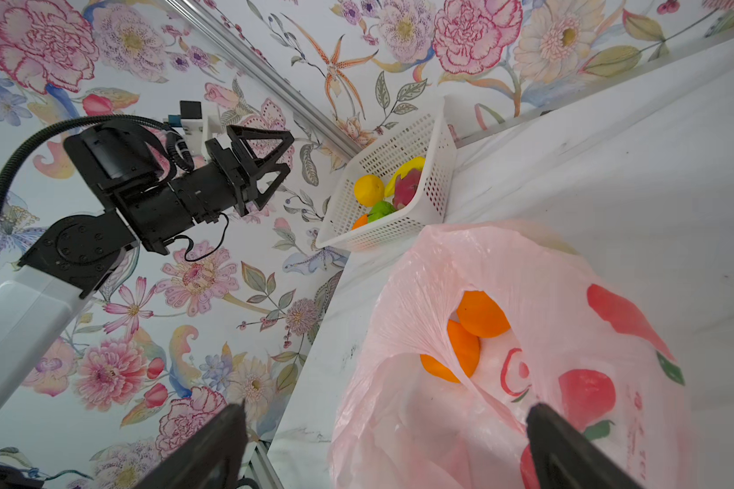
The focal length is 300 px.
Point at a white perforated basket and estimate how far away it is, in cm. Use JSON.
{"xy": [418, 137], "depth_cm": 65.0}
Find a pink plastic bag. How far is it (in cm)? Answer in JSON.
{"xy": [460, 422], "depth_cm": 36.0}
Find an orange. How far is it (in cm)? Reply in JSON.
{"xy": [478, 319], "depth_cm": 35.6}
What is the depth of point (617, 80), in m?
0.430
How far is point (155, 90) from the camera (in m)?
0.614
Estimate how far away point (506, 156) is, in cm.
51.3
